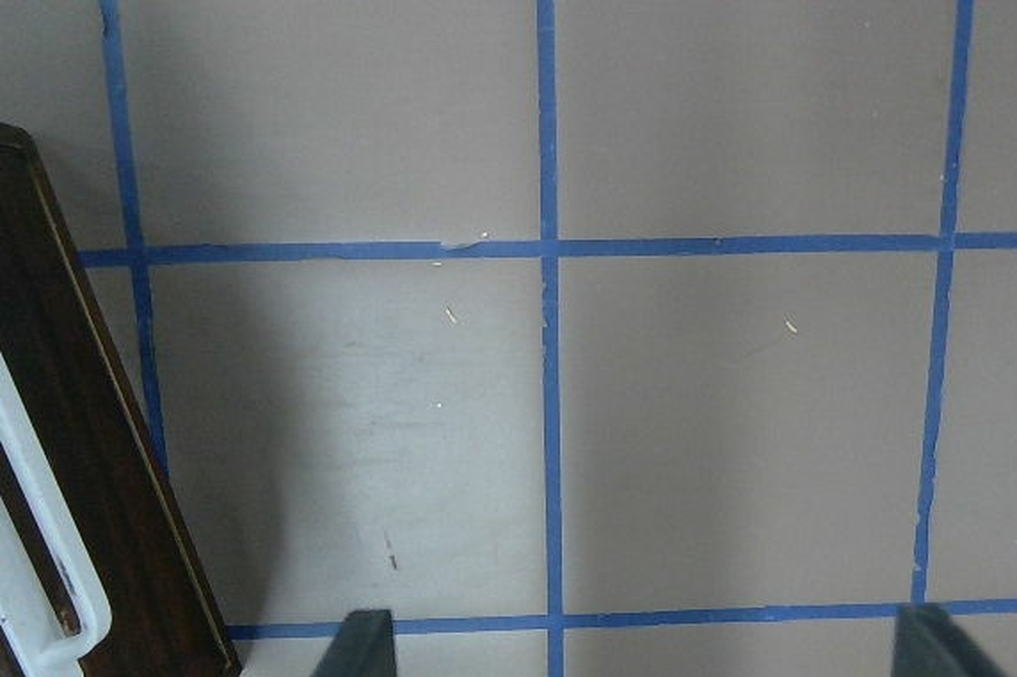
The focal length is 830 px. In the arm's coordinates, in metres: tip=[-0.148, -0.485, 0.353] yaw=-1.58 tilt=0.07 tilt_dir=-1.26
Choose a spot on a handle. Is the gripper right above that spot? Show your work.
Handle: pixel (45, 653)
Where the gripper would land: (579, 381)
Error right in the image ≈ -0.233 m
Error up in the image ≈ -0.088 m
Image right, in the arm's axes = (cos(yaw), sin(yaw)) = (cos(-1.58), sin(-1.58)) = (-0.009, -1.000)
Image up, in the arm's axes = (-sin(yaw), cos(yaw)) = (1.000, -0.009)
Move = error right × image right + error up × image up = -0.233 × (-0.009, -1.000) + (-0.088) × (1.000, -0.009) = (-0.086, 0.234) m
Target = tip + move = (-0.148, -0.485) + (-0.086, 0.234) = (-0.234, -0.251) m
Length of the move = √((-0.086)² + 0.234²) = 0.249 m
Lined up (within 0.02 m)? 0.249 ≥ 0.02, so no
